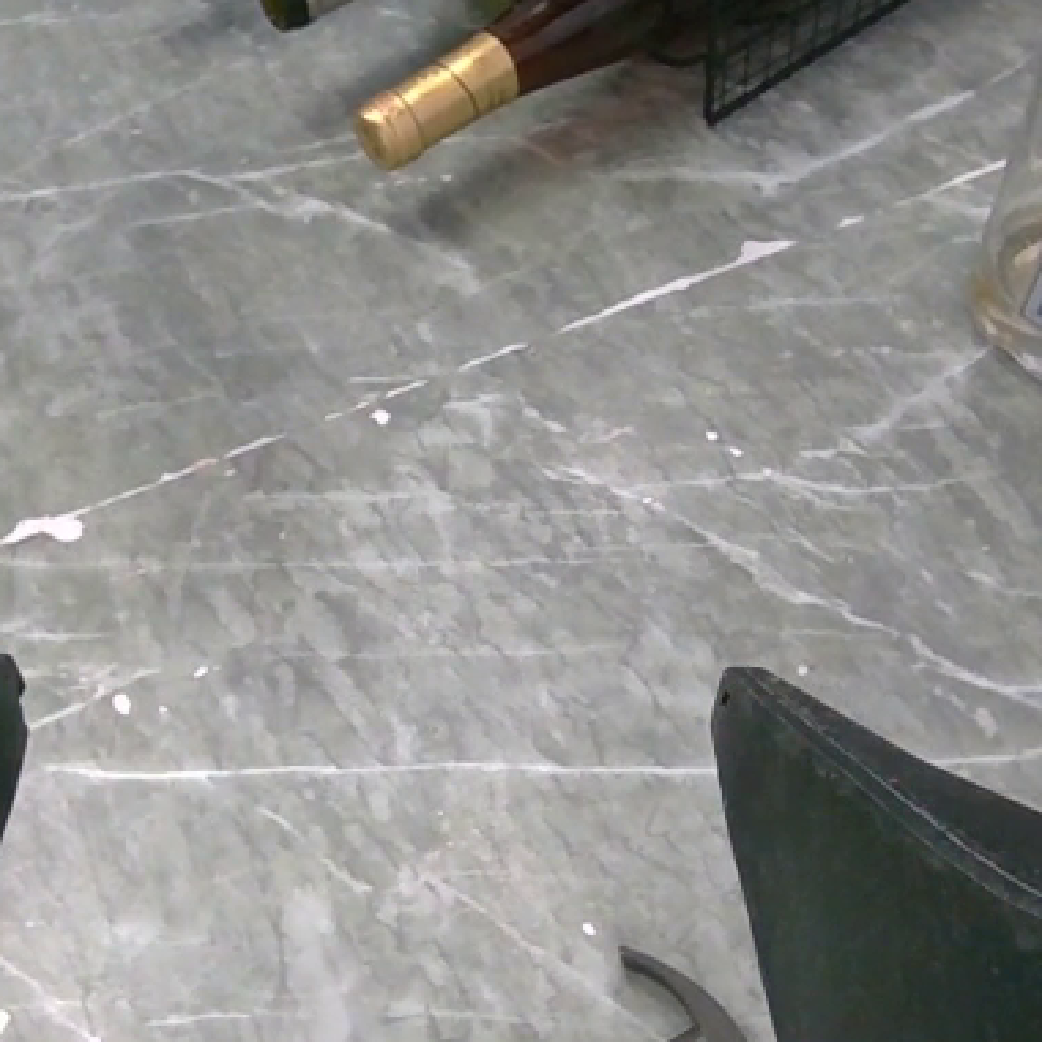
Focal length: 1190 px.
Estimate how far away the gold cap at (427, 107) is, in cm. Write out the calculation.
Actual size ≈ 6.7 cm
Endpoints: (365, 146), (509, 58)
Apparent size = sqrt((509 - 365)^2 + (146 - 58)^2) = 169 px
Distance = focal length * actual size / apparent size = 1190 * 6.7 / 169 = 47.2 cm
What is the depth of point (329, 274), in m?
0.493
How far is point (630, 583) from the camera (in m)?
0.400
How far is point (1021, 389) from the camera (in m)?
0.416
